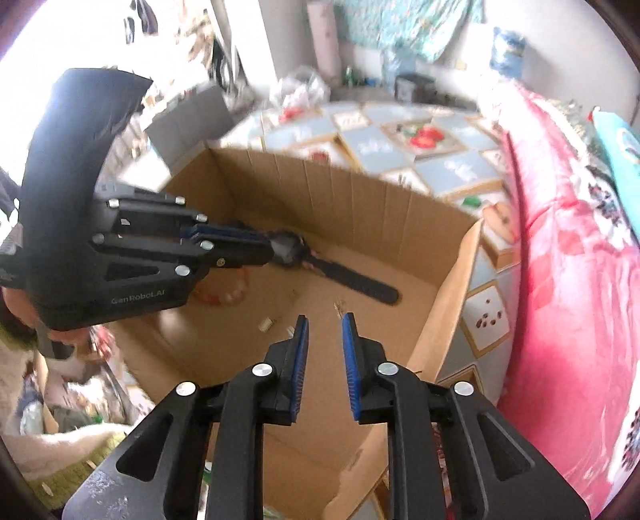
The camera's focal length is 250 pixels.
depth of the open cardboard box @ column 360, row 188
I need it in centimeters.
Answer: Roughly 18.9 cm from the viewpoint.
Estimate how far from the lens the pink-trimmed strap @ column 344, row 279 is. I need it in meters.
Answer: The depth is 0.252 m.
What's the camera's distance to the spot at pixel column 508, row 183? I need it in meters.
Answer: The camera is 0.296 m from the spot at pixel column 508, row 183.
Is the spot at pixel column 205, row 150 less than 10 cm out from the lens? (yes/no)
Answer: no
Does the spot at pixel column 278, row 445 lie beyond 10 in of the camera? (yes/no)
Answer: no
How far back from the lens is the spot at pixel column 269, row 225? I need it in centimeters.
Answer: The camera is 30.3 cm from the spot at pixel column 269, row 225.
